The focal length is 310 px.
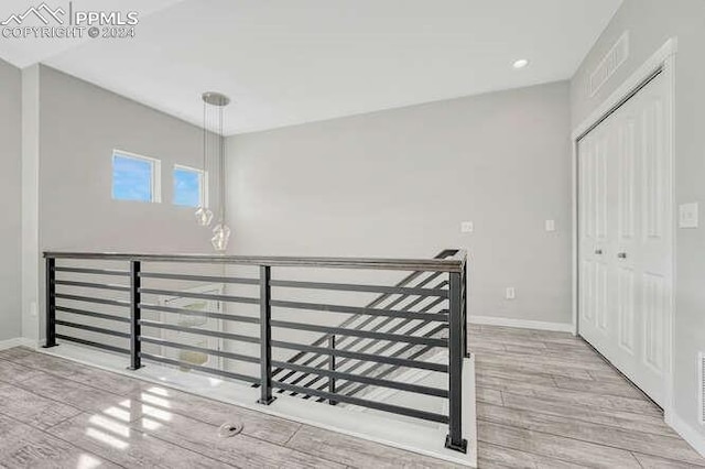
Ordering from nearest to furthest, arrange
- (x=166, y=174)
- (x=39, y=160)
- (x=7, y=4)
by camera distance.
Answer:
(x=7, y=4), (x=39, y=160), (x=166, y=174)

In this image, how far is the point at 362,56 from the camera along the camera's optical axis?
301 cm

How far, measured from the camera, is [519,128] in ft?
11.7

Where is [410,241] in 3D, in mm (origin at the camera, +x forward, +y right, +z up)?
(4102, 766, -95)

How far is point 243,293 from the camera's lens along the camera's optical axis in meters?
5.30

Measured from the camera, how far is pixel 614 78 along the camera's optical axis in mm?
2406

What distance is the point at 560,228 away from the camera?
343cm

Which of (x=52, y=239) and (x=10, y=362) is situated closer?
(x=10, y=362)

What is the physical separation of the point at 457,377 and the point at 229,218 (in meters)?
4.82

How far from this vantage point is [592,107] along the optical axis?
2799 mm

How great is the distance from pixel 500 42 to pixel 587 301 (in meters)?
2.57

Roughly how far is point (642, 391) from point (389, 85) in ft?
11.4

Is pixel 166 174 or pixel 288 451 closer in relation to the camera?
pixel 288 451

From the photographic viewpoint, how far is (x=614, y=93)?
2361mm

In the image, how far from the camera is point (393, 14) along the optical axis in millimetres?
2443

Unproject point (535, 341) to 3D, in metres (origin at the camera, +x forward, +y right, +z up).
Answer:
(3.06, 1.81, -1.06)

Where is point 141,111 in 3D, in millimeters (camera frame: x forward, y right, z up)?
(4086, -2784, 1621)

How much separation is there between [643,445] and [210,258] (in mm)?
2564

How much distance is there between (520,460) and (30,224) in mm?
4528

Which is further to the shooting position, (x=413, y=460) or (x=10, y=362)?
(x=10, y=362)

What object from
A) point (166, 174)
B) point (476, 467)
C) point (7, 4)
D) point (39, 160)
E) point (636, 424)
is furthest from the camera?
point (166, 174)

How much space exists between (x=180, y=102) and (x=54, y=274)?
243 centimetres

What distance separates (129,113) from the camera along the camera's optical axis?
394 cm
